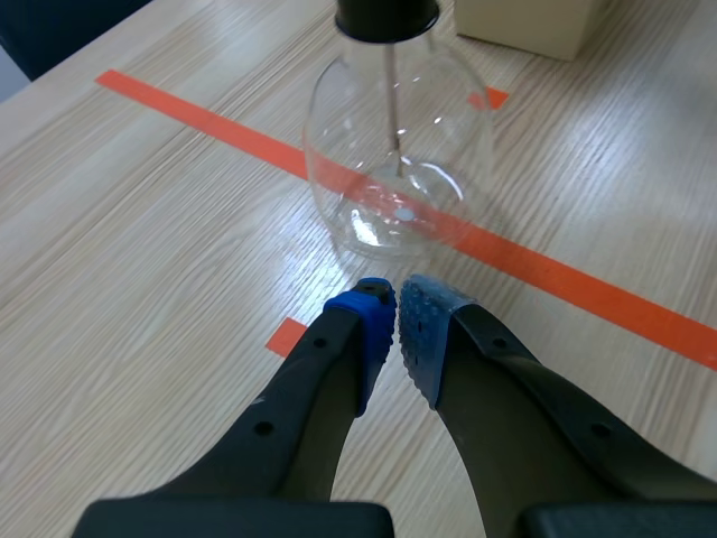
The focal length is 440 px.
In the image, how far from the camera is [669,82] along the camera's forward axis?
28.5 cm

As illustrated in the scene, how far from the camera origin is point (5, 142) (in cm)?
36.0

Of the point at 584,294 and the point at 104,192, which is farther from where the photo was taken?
the point at 104,192

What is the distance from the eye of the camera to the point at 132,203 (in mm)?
298

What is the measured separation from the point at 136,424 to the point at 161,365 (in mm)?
31

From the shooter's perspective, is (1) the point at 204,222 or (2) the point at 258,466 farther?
(1) the point at 204,222

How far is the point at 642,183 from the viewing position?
0.809ft

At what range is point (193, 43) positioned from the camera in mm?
398

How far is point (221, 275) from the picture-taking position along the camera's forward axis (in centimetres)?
25.6

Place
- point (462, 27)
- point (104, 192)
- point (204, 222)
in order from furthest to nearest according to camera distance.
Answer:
1. point (462, 27)
2. point (104, 192)
3. point (204, 222)

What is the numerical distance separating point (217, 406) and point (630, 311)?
204mm

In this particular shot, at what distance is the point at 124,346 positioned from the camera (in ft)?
0.785

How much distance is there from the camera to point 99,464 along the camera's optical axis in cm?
20.8

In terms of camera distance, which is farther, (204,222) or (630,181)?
(204,222)

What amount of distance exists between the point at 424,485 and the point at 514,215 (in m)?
0.150

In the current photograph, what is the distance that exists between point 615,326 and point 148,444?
229 mm

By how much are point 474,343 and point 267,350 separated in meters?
0.150

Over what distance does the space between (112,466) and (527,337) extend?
0.206m

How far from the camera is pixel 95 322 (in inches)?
9.88

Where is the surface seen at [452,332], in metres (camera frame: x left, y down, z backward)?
(-0.022, 0.013, -0.108)

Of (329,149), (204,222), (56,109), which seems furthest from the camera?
(56,109)

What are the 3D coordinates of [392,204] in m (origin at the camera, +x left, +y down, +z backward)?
(-0.018, -0.044, -0.264)

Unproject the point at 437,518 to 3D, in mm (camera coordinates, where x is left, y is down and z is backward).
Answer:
(-30, 97, -176)
